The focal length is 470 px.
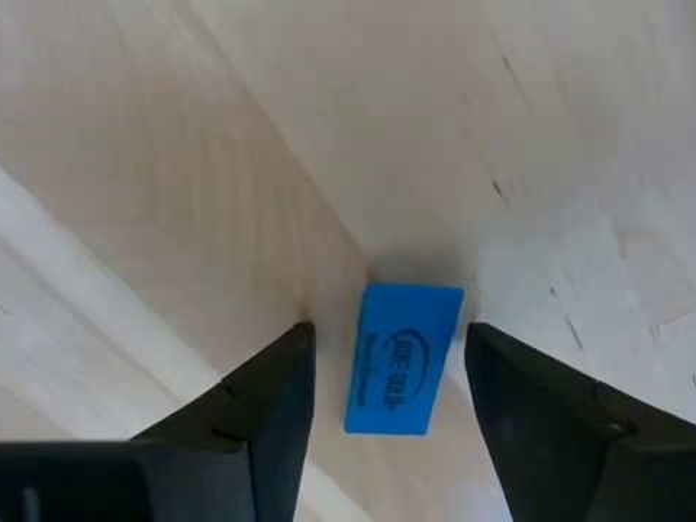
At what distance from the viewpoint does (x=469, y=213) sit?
9.3 centimetres

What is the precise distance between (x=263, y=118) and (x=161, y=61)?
18 mm

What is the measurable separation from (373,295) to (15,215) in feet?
0.23

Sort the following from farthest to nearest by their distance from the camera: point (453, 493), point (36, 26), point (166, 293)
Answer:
point (453, 493) > point (166, 293) > point (36, 26)

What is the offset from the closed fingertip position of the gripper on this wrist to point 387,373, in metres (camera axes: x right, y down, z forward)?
(0.000, 0.006, 0.000)

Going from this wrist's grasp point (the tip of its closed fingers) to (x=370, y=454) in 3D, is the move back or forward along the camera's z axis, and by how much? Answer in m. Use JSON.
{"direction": "forward", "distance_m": 0.020}

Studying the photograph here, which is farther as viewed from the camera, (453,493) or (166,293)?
(453,493)

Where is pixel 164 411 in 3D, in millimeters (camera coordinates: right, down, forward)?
(-47, 38, 118)

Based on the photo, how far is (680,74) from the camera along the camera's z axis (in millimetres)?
81

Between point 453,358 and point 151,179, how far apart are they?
78 millimetres

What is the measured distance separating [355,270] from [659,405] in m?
0.09

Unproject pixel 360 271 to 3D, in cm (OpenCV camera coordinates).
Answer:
(0.3, 0.2, 9.9)

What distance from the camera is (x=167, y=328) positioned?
0.10 metres

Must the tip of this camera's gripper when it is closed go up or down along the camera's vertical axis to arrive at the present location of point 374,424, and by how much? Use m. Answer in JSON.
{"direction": "down", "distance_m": 0.020}

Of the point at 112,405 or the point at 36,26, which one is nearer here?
the point at 36,26

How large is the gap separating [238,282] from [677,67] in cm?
9.0

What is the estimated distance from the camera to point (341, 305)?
0.10 meters

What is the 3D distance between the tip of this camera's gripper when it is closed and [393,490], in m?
0.06

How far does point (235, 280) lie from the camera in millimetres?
99

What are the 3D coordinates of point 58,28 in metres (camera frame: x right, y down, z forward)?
(-0.046, -0.037, 0.073)

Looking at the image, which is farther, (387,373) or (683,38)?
(387,373)

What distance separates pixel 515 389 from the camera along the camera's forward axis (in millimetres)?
80

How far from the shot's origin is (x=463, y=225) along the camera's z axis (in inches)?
3.72

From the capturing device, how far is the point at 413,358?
108 mm

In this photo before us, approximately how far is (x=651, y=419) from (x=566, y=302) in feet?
0.15

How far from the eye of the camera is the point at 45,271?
0.313ft

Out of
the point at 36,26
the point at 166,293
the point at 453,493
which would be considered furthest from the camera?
the point at 453,493
